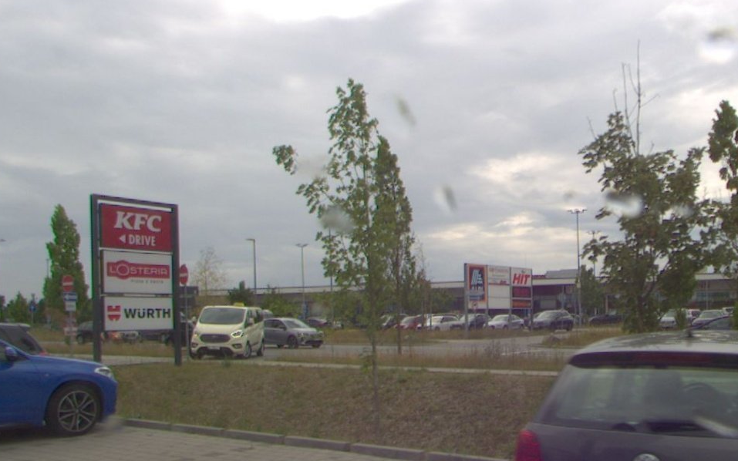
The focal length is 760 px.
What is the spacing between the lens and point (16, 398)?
33.4 ft

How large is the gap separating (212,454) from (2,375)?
3.02m

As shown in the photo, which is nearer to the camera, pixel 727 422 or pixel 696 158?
pixel 727 422

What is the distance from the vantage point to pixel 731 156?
18017 mm

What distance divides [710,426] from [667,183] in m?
9.08

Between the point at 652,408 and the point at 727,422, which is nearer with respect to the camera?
the point at 727,422

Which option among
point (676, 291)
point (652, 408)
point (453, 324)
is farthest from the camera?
point (453, 324)

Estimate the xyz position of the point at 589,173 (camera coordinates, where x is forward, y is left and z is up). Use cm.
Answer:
(1159, -344, 88)

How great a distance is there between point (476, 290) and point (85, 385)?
36.7 metres

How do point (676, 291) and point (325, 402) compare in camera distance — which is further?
point (325, 402)

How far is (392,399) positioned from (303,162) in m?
5.71

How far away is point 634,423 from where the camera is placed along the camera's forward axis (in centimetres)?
346

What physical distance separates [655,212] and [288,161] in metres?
6.88

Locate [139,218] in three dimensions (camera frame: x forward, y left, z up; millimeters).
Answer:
(21902, 6040, 224)

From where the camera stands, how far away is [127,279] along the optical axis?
2143cm

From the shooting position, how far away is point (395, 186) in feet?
83.1

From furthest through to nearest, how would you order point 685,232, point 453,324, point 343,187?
point 453,324 → point 343,187 → point 685,232

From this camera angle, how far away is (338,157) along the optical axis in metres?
14.8

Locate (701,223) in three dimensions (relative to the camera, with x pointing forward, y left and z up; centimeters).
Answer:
(975, -448, 12)

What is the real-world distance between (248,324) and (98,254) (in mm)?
9186

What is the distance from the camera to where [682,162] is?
1127 cm

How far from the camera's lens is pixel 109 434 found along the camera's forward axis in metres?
10.6

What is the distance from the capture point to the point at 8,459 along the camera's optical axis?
890 centimetres
